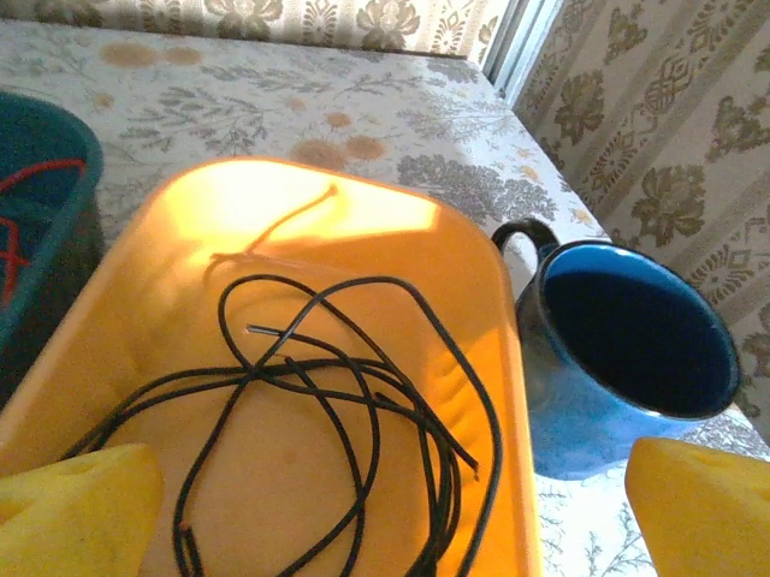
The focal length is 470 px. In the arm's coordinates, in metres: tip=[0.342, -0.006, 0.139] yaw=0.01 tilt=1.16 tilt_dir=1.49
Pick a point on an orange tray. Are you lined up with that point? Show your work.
Orange tray: at (362, 210)
Where the gripper would land, going straight down: (330, 575)
Offset right in the picture ≈ 0.001 m
Offset up in the picture ≈ 0.154 m
Picture right, in the arm's axes = (cos(yaw), sin(yaw)) = (cos(0.01), sin(0.01)) = (1.000, 0.010)
Picture up, in the arm's axes = (-sin(yaw), cos(yaw)) = (-0.010, 1.000)
Move = offset right × picture right + offset up × picture up = 0.001 × (1.000, 0.010) + 0.154 × (-0.010, 1.000) = (-0.001, 0.154) m
Target = tip + move = (0.342, -0.006) + (-0.001, 0.154) = (0.341, 0.148) m
Length of the move = √((-0.001)² + 0.154²) = 0.154 m
Lined up (within 0.02 m)? 0.154 ≥ 0.02, so no
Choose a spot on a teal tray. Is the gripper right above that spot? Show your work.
Teal tray: at (48, 153)
Where the gripper would land, going straight down: (330, 575)
Offset right in the picture ≈ -0.150 m
Offset up in the picture ≈ 0.160 m
Picture right, in the arm's axes = (cos(yaw), sin(yaw)) = (cos(0.01), sin(0.01)) = (1.000, 0.010)
Picture up, in the arm's axes = (-sin(yaw), cos(yaw)) = (-0.010, 1.000)
Move = offset right × picture right + offset up × picture up = -0.150 × (1.000, 0.010) + 0.160 × (-0.010, 1.000) = (-0.152, 0.159) m
Target = tip + move = (0.342, -0.006) + (-0.152, 0.159) = (0.190, 0.153) m
Length of the move = √((-0.152)² + 0.159²) = 0.220 m
Lined up (within 0.02 m)? 0.220 ≥ 0.02, so no
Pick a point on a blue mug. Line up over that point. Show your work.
Blue mug: at (632, 349)
Where the gripper would land, going straight down: (330, 575)
Offset right in the picture ≈ 0.144 m
Offset up in the picture ≈ 0.097 m
Picture right, in the arm's axes = (cos(yaw), sin(yaw)) = (cos(0.01), sin(0.01)) = (1.000, 0.010)
Picture up, in the arm's axes = (-sin(yaw), cos(yaw)) = (-0.010, 1.000)
Move = offset right × picture right + offset up × picture up = 0.144 × (1.000, 0.010) + 0.097 × (-0.010, 1.000) = (0.143, 0.098) m
Target = tip + move = (0.342, -0.006) + (0.143, 0.098) = (0.485, 0.092) m
Length of the move = √(0.143² + 0.098²) = 0.173 m
Lined up to begin with (within 0.02 m)? 0.173 ≥ 0.02, so no
